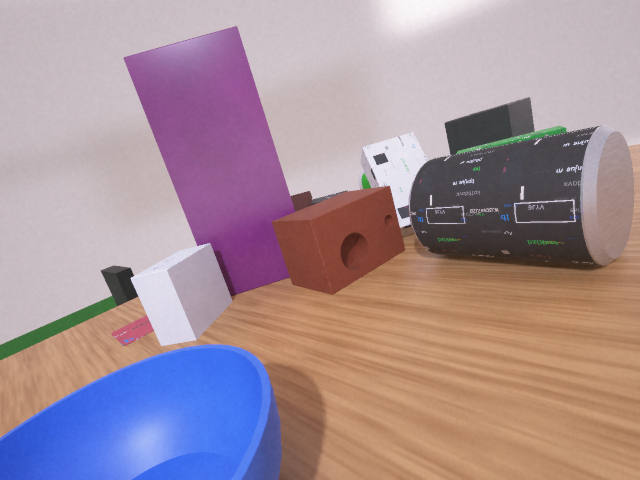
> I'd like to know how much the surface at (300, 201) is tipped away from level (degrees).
27
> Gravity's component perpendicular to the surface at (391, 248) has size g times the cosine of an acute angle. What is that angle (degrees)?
90
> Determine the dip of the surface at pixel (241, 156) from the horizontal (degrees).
90
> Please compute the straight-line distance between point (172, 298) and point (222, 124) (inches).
5.8
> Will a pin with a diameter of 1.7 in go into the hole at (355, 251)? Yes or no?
No
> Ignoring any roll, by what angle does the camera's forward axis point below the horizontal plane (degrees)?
13
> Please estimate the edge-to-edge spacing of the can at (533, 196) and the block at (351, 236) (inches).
1.4
